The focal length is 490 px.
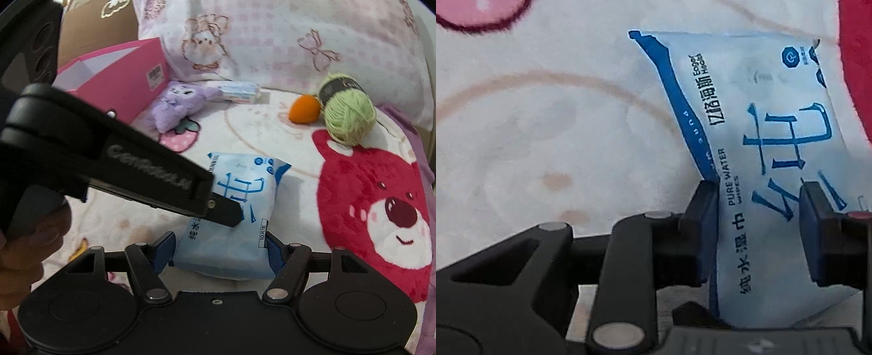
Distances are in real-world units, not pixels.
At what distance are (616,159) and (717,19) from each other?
0.08 m

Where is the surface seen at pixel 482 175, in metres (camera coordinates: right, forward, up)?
(-0.064, 0.175, -0.001)

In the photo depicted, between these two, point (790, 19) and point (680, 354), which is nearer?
point (680, 354)

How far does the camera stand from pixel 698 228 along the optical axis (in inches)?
4.41

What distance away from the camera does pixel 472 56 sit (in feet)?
0.58

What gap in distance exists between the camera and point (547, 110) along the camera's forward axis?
0.19 m

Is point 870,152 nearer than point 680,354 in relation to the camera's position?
No

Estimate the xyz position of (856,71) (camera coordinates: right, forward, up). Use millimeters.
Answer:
(107, 238, 55)

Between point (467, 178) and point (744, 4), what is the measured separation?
0.15 metres

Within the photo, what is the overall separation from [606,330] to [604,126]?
131 mm

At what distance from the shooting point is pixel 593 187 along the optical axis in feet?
0.62

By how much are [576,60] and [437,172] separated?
71 millimetres

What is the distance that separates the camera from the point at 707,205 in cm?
12.9

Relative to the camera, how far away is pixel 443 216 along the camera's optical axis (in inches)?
6.49

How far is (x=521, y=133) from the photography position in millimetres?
185

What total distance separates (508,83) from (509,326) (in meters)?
0.13

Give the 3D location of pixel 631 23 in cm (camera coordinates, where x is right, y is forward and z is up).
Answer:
(-1.1, 20.6, 6.6)

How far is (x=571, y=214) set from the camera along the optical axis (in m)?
0.18

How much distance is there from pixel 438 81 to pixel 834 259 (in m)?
0.15

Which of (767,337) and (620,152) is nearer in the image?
(767,337)

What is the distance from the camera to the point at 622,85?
20.0cm
